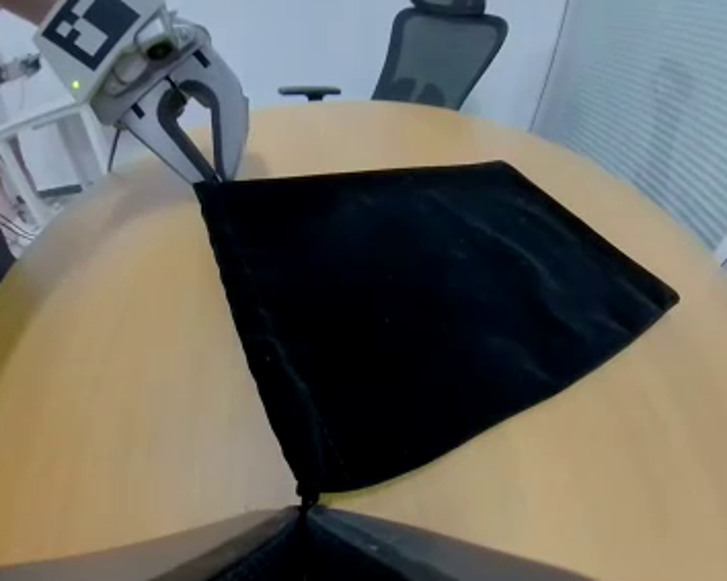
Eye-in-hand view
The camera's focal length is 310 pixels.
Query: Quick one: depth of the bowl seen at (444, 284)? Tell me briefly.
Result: There isn't a bowl in this view.
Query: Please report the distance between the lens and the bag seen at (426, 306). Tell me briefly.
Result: The bag seen at (426, 306) sits 18.0 centimeters from the camera.
